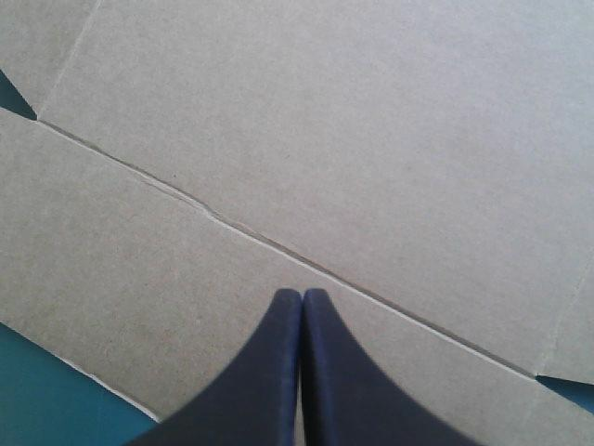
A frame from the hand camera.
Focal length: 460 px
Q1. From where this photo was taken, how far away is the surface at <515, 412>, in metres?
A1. 0.214 metres.

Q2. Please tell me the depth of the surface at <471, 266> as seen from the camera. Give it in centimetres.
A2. 23.7 centimetres.

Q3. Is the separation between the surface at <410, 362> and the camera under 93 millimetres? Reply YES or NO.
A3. NO.

